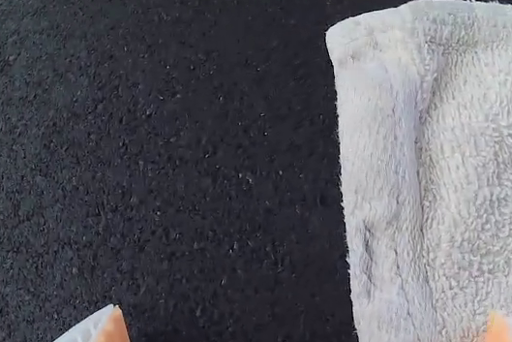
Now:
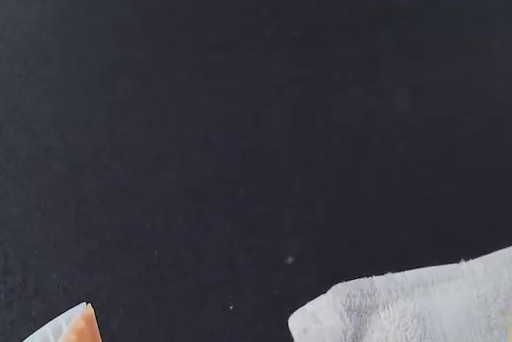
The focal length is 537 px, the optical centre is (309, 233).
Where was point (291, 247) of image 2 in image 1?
out of view
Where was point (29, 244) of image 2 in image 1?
out of view
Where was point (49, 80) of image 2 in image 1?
out of view
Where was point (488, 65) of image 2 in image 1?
out of view
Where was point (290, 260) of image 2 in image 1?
out of view
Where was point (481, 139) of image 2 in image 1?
out of view
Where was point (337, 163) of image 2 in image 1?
out of view
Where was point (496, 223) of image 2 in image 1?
out of view
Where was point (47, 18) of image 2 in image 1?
out of view
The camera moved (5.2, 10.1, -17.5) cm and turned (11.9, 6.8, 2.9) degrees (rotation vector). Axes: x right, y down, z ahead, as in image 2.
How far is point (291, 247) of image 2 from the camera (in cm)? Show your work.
Same point in image 1: out of view, so can't triangulate
Depth: about 25.6 cm
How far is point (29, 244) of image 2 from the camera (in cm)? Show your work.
Same point in image 1: out of view, so can't triangulate
Depth: about 24.2 cm
